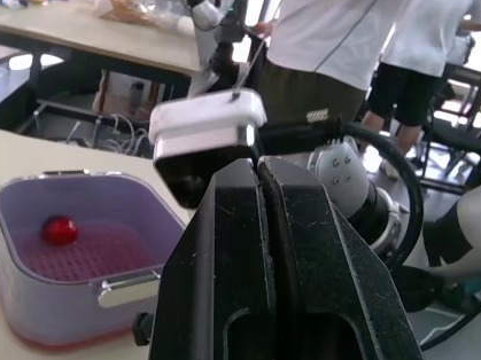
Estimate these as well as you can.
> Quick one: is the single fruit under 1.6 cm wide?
nope
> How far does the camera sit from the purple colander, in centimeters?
42 cm
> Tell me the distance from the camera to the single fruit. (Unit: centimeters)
41 cm
